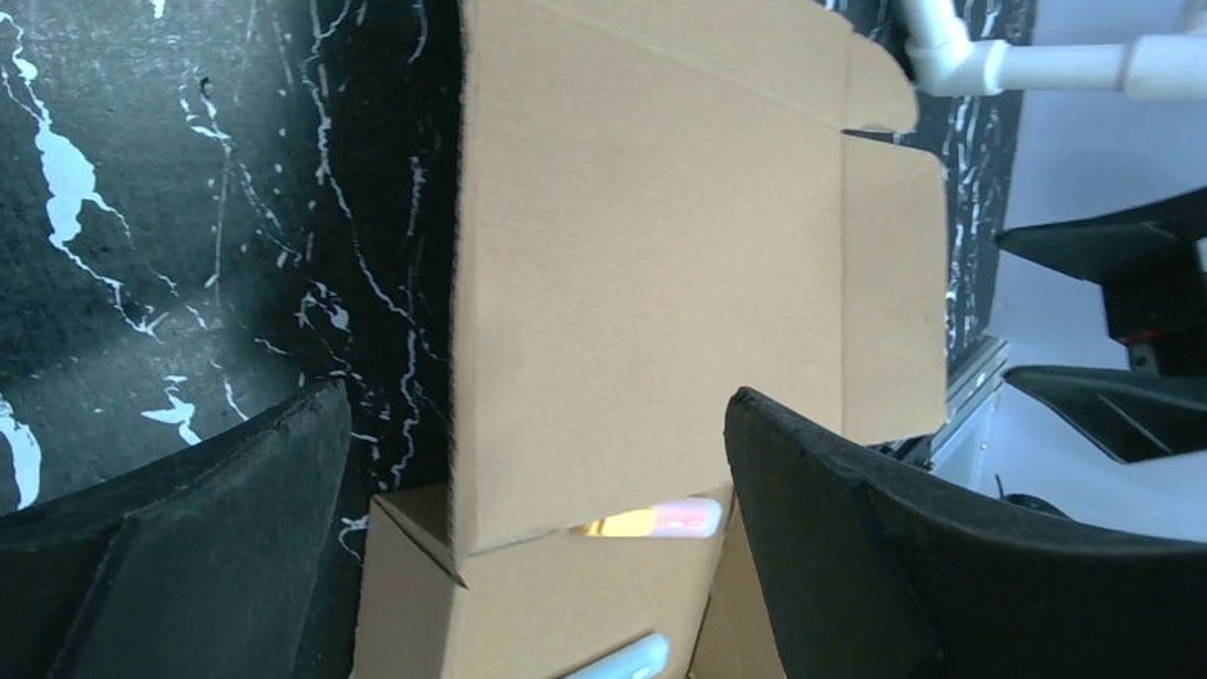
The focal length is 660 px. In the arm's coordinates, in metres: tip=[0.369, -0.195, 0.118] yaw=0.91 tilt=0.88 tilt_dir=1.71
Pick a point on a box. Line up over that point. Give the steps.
Box: at (703, 238)
Spot straight below the gripper: (343, 303)
Error right in the image ≈ 0.149 m
Error up in the image ≈ 0.011 m
Image right, in the arm's axes = (cos(yaw), sin(yaw)) = (cos(0.91), sin(0.91)) = (0.614, 0.790)
Image up, in the arm's axes = (-sin(yaw), cos(yaw)) = (-0.790, 0.614)
Move = error right * image right + error up * image up = 0.149 * (0.614, 0.790) + 0.011 * (-0.790, 0.614) = (0.083, 0.124) m
Target = tip + move = (0.369, -0.195) + (0.083, 0.124) = (0.452, -0.071) m
Distance to move = sqrt(0.083^2 + 0.124^2) = 0.149 m
Lined up before the move (within 0.02 m)? 0.149 >= 0.02, so no
